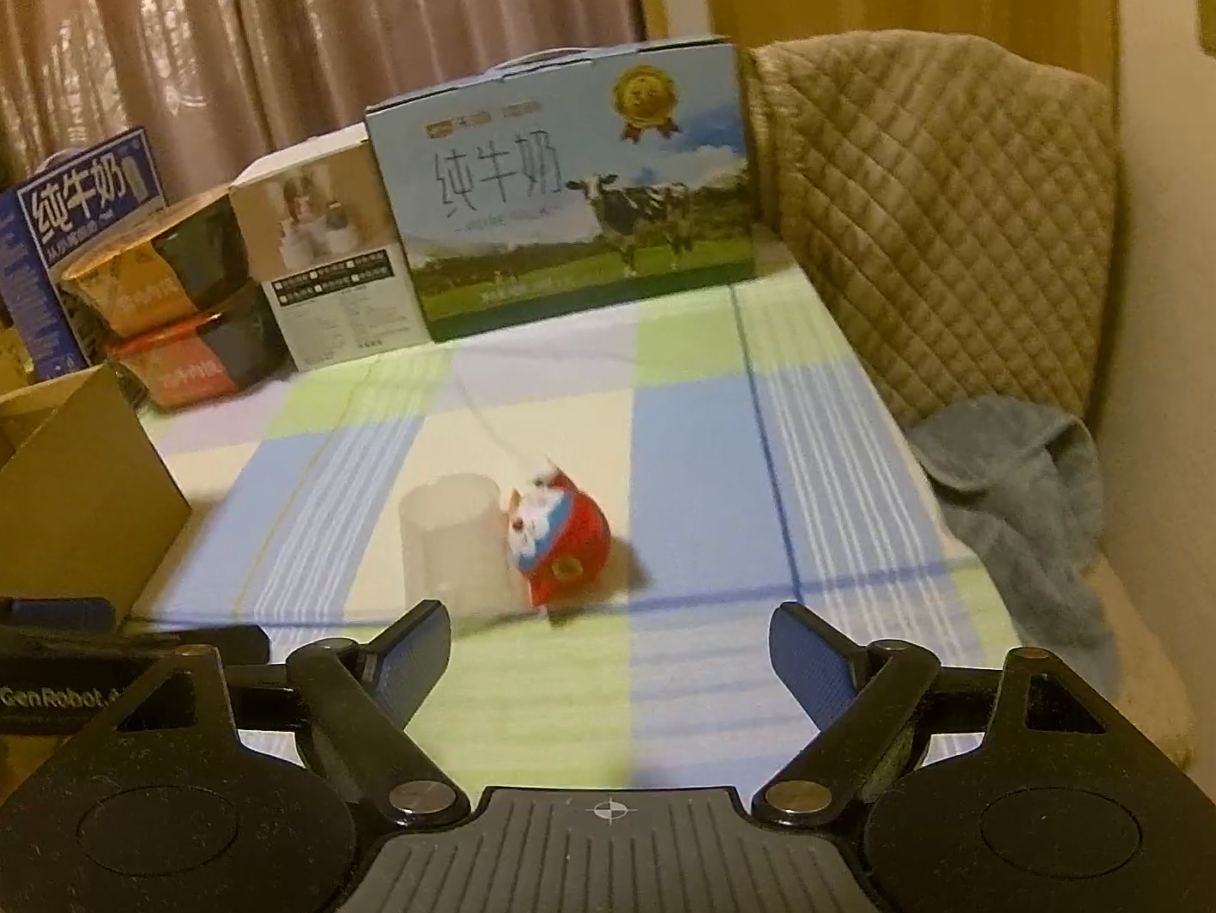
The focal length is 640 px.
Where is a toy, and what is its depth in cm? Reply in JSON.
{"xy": [565, 538], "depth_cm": 26.4}
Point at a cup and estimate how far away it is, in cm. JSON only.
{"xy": [453, 546], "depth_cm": 31.3}
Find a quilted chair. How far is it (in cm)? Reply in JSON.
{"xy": [946, 224], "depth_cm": 54.3}
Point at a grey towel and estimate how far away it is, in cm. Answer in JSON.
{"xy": [1015, 499], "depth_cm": 55.5}
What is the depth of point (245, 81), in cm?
112.6
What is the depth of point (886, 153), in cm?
51.2
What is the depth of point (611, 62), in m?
0.390
